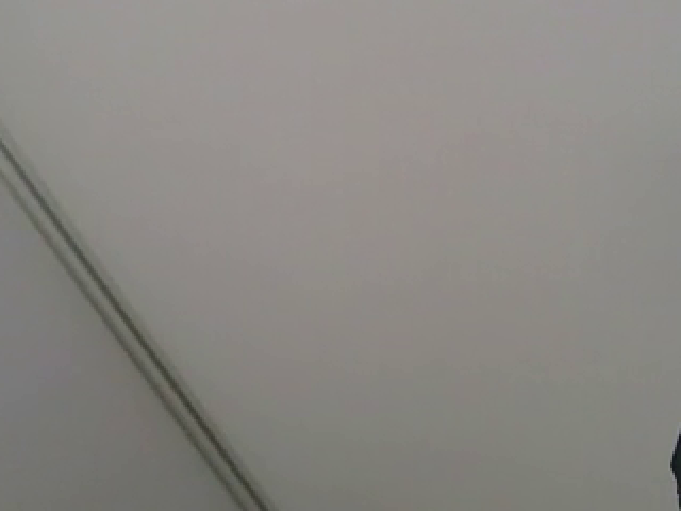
Is pixel x=364, y=335 or is pixel x=81, y=418 the farther one from the camera?
Answer: pixel x=81, y=418
From this vantage point, how far off is pixel x=245, y=224 in centimeters?
Answer: 67.7
Determine whether pixel x=603, y=392 is located at a distance greater than 100 cm from the camera. Write 1 for yes and 0 for no.
Answer: 0
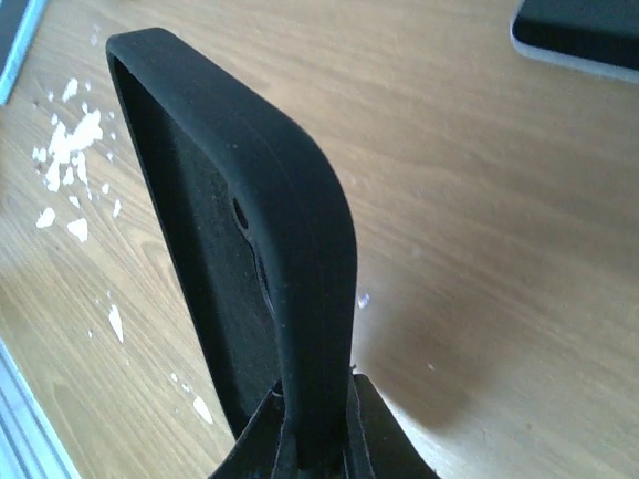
Is pixel x=503, y=80 or is pixel x=54, y=336 the farther one from the camera?
Answer: pixel x=54, y=336
From this vantage point, how far off is pixel x=512, y=278 in centimeters?
Answer: 16.7
Determine whether pixel x=84, y=139 is located at a distance greater than 20 cm from the camera. Write 1 for yes and 0 for no.
Answer: 1
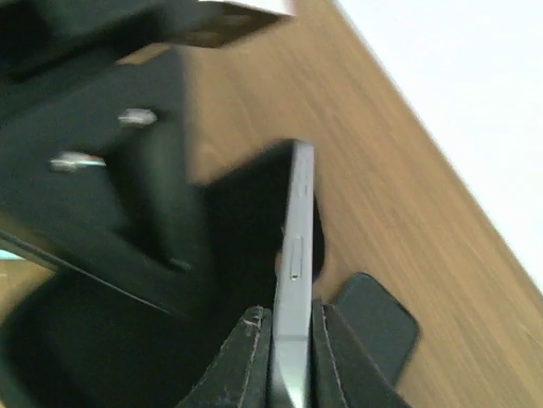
Is pixel x=316, y=173 or is pixel x=172, y=302 the farther one from the camera?
Answer: pixel x=316, y=173
From this vantage point, how far off is pixel x=518, y=214 in centimeters?
Answer: 46.8
Determine whether pixel x=120, y=183 is located at a distance greater than 6 cm from the camera. Write 1 for yes and 0 for no.
Answer: 1
